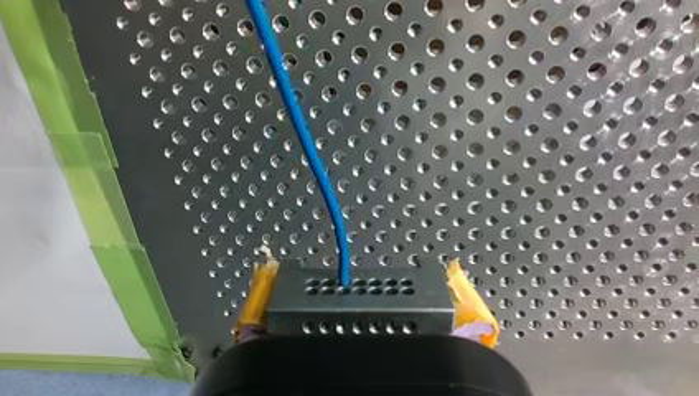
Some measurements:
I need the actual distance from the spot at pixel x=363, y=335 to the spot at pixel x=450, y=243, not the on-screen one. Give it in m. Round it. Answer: around 0.25m
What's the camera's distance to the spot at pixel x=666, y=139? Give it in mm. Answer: around 272mm
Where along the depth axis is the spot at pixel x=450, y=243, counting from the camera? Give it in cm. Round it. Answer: around 33cm
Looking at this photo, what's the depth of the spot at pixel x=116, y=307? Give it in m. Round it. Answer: around 0.42m
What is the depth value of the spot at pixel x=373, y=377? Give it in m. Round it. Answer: around 0.08m
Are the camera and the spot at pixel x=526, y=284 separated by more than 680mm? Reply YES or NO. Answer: NO
